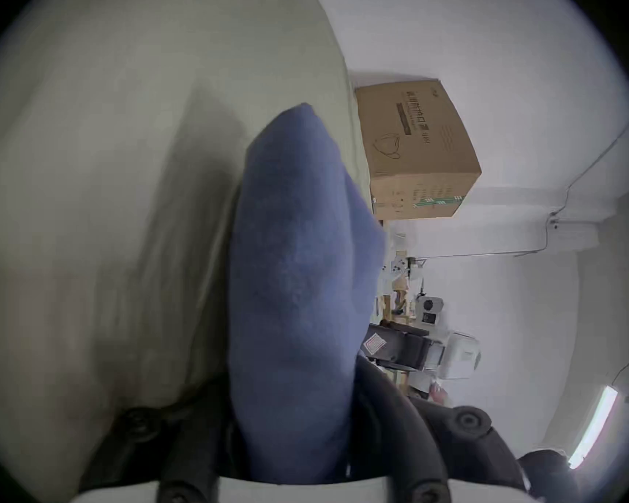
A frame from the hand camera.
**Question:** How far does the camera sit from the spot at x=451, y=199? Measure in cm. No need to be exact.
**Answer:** 88 centimeters

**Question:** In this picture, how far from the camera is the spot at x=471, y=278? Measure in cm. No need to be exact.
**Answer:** 254 centimeters

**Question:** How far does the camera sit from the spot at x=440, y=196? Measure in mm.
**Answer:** 872 millimeters

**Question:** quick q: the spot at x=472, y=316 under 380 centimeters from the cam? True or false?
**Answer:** true

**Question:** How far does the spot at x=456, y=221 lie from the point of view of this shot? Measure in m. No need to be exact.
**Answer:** 2.66 meters

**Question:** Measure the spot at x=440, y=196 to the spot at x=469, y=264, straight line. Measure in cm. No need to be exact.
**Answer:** 247 centimeters

